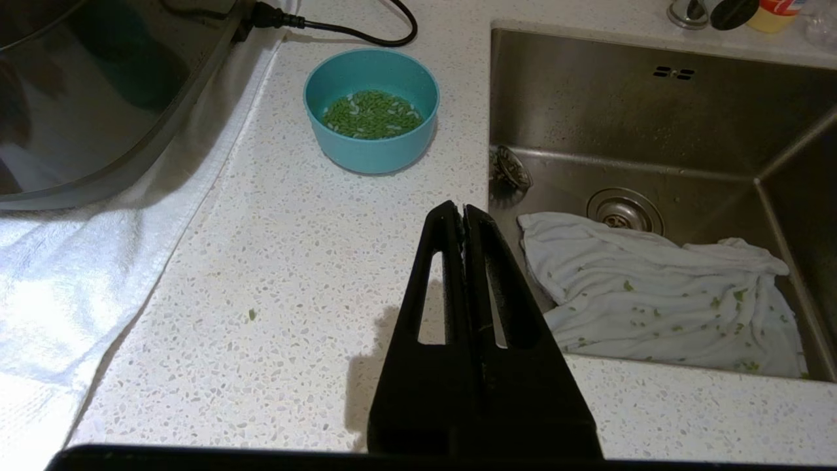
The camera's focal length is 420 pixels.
1. Ignore everything else; how wide is the bowl at pixel <371, 108>?
Something like 107mm.
